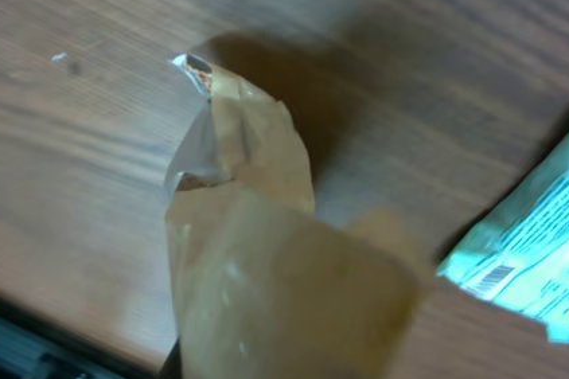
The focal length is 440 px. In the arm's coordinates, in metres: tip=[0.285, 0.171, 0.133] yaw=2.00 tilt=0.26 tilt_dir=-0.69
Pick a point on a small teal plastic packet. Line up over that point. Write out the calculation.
Small teal plastic packet: at (564, 257)
Going straight down, the gripper lands at: (305, 111)
Offset right in the image ~ 0.123 m
Offset up in the image ~ -0.049 m
Image right, in the arm's axes = (cos(yaw), sin(yaw)) = (cos(2.00), sin(2.00)) = (-0.416, 0.909)
Image up, in the arm's axes = (-sin(yaw), cos(yaw)) = (-0.909, -0.416)
Move = offset right * image right + offset up * image up = 0.123 * (-0.416, 0.909) + (-0.049) * (-0.909, -0.416) = (-0.007, 0.132) m
Target = tip + move = (0.285, 0.171) + (-0.007, 0.132) = (0.278, 0.303) m
Distance to move = sqrt((-0.007)**2 + 0.132**2) = 0.132 m
Lined up to begin with (within 0.02 m)? 0.132 >= 0.02, so no
